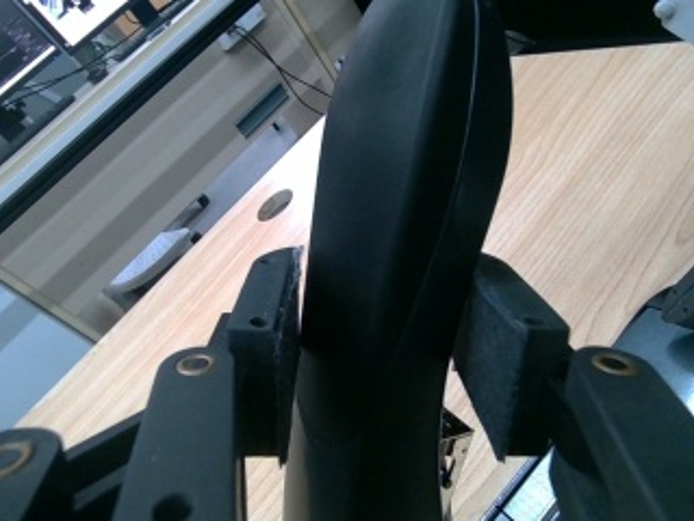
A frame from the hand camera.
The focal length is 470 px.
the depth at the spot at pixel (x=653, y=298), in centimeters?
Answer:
The z-distance from the camera to the spot at pixel (x=653, y=298) is 22.7 cm.
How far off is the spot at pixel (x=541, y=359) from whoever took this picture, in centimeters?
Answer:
Measured from the camera, the spot at pixel (x=541, y=359) is 7.4 cm away.
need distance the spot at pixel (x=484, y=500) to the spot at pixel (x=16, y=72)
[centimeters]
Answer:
Measured in 3D, the distance from the spot at pixel (x=484, y=500) to the spot at pixel (x=16, y=72) is 185.9 cm.
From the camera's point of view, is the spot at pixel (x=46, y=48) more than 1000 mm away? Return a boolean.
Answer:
true
